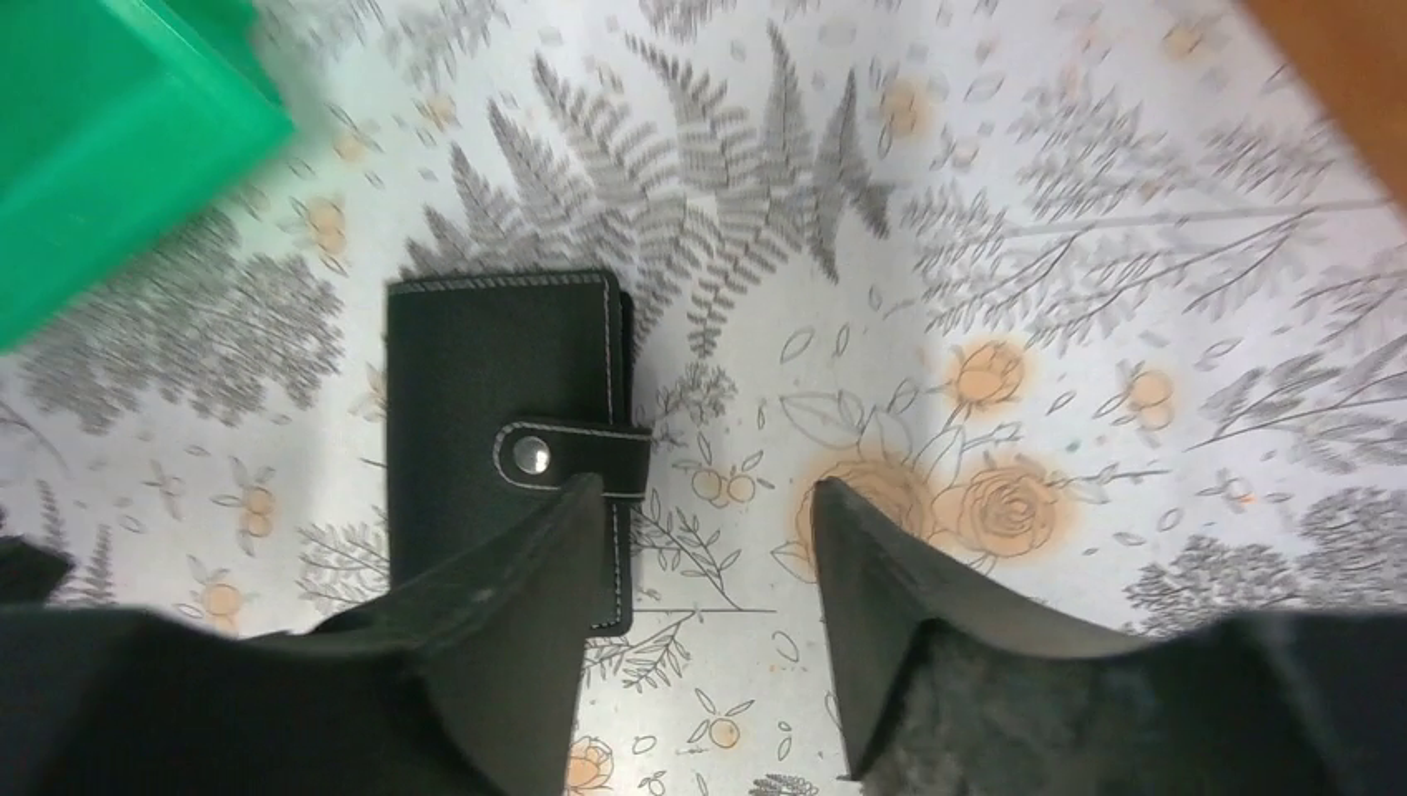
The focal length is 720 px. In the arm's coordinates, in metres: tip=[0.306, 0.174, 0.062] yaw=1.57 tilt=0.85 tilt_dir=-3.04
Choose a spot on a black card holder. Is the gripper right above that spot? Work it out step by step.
Black card holder: at (505, 344)
Going straight down, the gripper lands at: (737, 459)
Gap right in the image ≈ -0.065 m
Gap up in the image ≈ 0.035 m
Image right, in the arm's axes = (cos(yaw), sin(yaw)) = (cos(1.57), sin(1.57)) = (0.001, 1.000)
Image up, in the arm's axes = (-sin(yaw), cos(yaw)) = (-1.000, 0.001)
Move = gap right · image right + gap up · image up = -0.065 · (0.001, 1.000) + 0.035 · (-1.000, 0.001) = (-0.035, -0.065) m
Target = tip + move = (0.306, 0.174) + (-0.035, -0.065) = (0.271, 0.109) m
Distance to move = √((-0.035)² + (-0.065)²) = 0.074 m
Lined up (within 0.02 m)? 0.074 ≥ 0.02, so no
